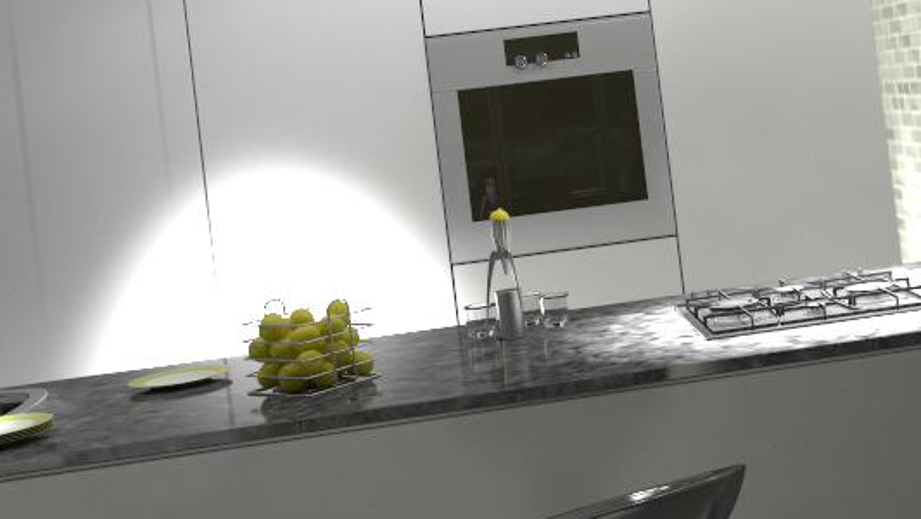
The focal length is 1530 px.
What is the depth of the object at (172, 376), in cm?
331.8
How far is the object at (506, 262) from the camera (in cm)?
340.4
